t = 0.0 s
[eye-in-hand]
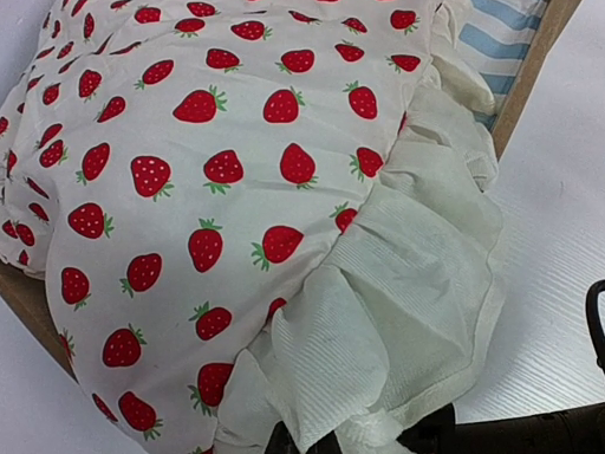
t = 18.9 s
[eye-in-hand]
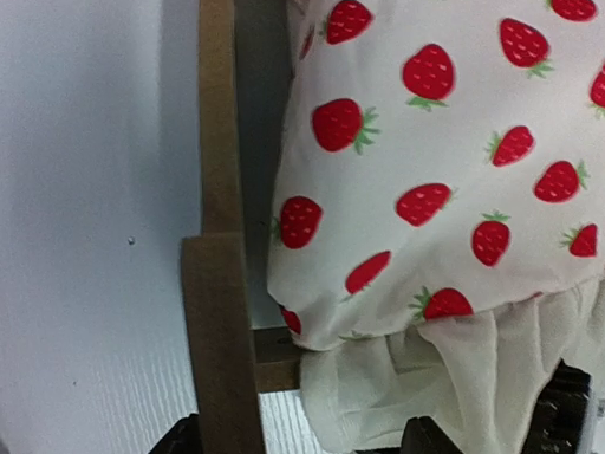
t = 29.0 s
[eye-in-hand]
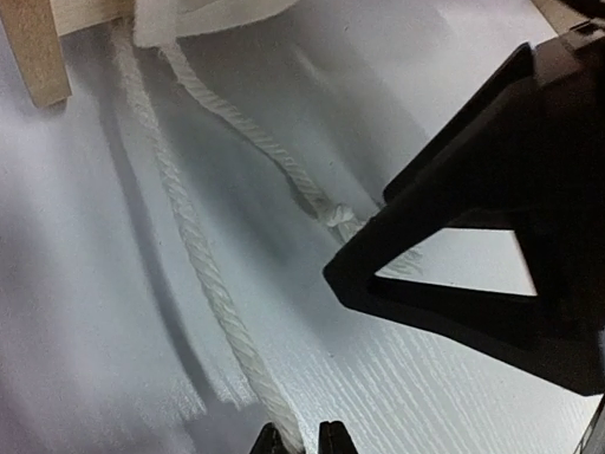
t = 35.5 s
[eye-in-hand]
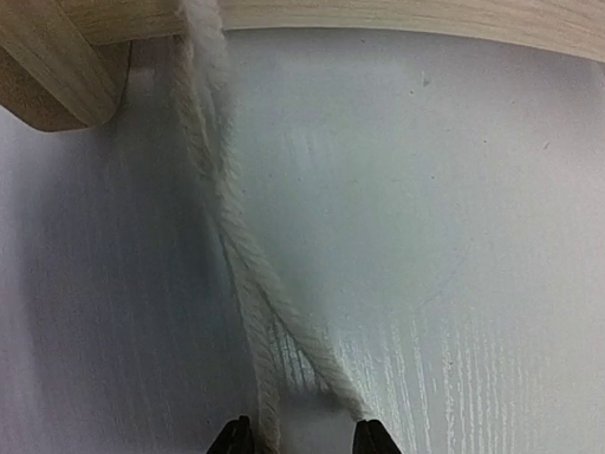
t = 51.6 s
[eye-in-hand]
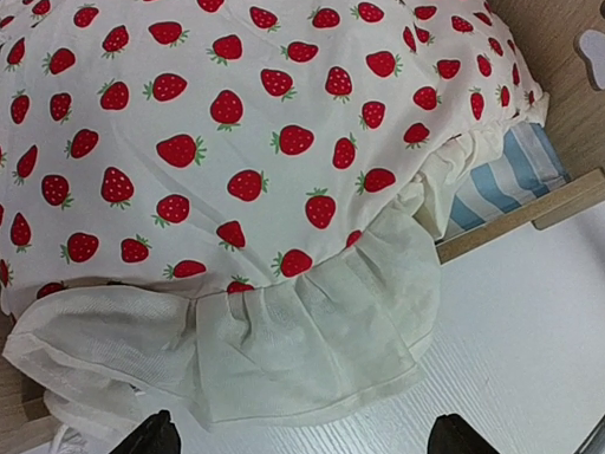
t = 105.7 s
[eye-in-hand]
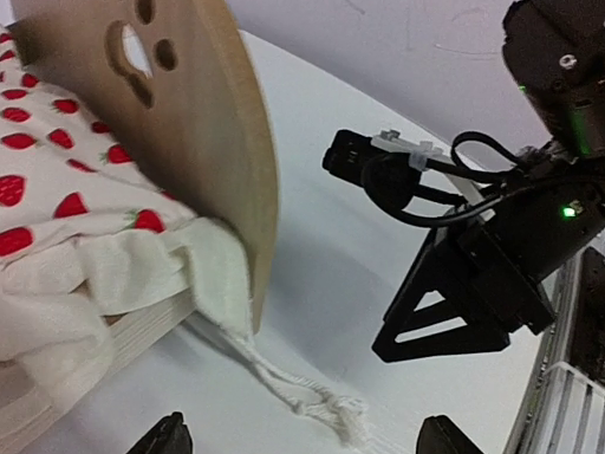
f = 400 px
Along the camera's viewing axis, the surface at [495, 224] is 18.5 cm out.
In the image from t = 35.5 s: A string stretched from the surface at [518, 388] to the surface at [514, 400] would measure 0.4 cm.
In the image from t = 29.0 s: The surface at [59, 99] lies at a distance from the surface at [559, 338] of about 15.3 cm.
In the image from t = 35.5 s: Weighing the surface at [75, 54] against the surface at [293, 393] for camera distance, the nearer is the surface at [75, 54].
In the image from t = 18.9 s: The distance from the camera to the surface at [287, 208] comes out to 11.9 cm.
